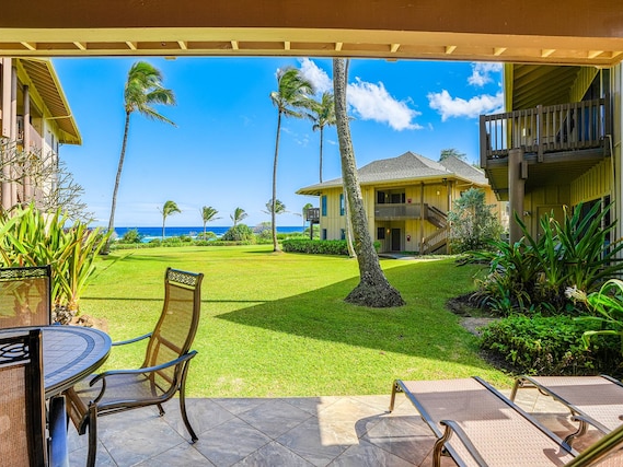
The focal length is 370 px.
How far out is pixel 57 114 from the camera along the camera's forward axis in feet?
49.4

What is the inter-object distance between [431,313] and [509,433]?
4.68m

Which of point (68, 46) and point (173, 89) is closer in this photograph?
point (68, 46)

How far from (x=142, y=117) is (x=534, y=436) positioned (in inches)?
885

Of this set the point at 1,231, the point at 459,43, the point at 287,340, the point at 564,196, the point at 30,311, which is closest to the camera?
the point at 459,43

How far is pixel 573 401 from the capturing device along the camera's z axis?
250 cm

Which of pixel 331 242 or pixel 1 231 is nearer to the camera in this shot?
pixel 1 231

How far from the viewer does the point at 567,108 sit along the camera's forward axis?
7777 millimetres

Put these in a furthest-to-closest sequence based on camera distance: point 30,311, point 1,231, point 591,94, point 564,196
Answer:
point 564,196 → point 591,94 → point 1,231 → point 30,311

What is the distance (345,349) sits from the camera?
4821 millimetres

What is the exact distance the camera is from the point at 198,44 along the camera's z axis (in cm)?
265

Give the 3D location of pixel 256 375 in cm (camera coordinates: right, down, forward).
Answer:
(-59, 154, 395)

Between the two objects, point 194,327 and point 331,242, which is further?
point 331,242

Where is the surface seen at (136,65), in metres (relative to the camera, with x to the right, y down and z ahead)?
(-8.97, -8.62, 18.50)

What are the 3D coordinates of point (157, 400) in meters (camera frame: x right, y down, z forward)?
(-1.02, 1.10, 2.38)

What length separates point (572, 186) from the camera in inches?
482

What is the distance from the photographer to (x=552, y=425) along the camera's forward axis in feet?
9.41

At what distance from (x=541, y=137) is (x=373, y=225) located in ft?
48.2

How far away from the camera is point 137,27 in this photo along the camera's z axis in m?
2.23

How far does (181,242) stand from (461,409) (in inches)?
1196

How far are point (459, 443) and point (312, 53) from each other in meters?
2.74

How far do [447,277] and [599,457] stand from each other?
959 cm

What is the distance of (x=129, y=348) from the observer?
190 inches
